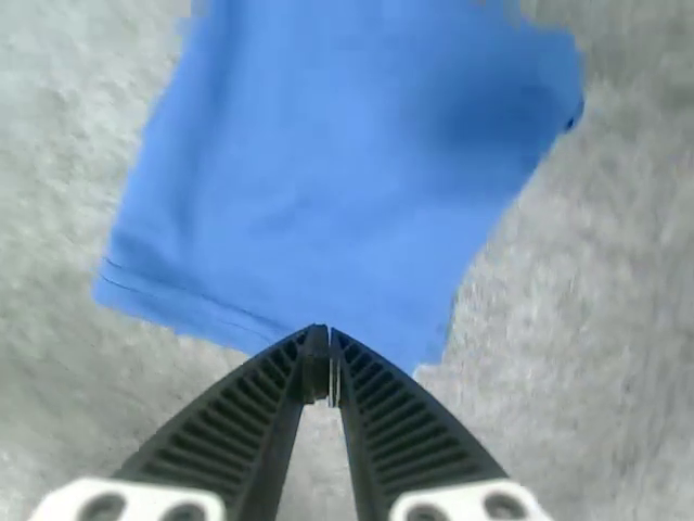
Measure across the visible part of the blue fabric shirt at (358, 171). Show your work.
Physical size ≈ 15.1 cm
Endpoints: (155, 106), (499, 216)
Size in the image = √((499 - 155)² + (216 - 106)²) = 361 px
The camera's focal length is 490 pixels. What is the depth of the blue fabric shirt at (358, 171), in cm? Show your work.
Depth = focal length · physical size / size in the image = 490 · 15.1 / 361 = 20.5 cm
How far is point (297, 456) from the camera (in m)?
0.254
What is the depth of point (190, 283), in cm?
22.7
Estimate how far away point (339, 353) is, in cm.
12.2
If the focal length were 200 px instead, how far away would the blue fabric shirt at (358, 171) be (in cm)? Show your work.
Depth = focal length · physical size / size in the image = 200 · 15.1 / 361 = 8.4 cm
